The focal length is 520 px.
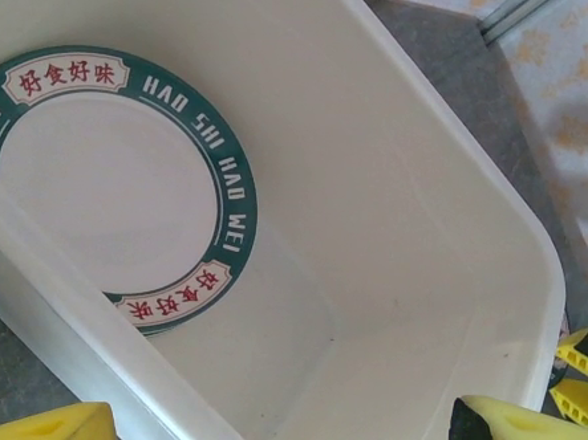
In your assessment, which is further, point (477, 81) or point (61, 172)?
point (477, 81)

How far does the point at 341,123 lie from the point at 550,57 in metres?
0.559

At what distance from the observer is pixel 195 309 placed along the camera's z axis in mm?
302

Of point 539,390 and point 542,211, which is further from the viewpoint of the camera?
point 542,211

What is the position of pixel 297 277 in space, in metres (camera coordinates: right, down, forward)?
(0.003, 0.046, 0.419)

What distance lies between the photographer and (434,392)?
29.2 cm

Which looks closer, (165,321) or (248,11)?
(165,321)

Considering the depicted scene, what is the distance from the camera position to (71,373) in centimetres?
25.4

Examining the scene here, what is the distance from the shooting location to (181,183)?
0.345 m

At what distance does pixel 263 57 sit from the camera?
33.4 cm

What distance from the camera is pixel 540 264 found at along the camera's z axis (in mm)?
302

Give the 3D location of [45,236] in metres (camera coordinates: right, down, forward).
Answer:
(-0.075, 0.005, 0.154)

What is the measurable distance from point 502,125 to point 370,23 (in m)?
0.474

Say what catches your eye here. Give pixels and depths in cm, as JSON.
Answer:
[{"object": "plastic bin", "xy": [416, 191], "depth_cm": 32.9}]

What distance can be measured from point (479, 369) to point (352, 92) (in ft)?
0.569

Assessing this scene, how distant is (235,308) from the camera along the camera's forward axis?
1.240 ft

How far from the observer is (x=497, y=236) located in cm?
31.4

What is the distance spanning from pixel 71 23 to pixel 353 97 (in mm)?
172
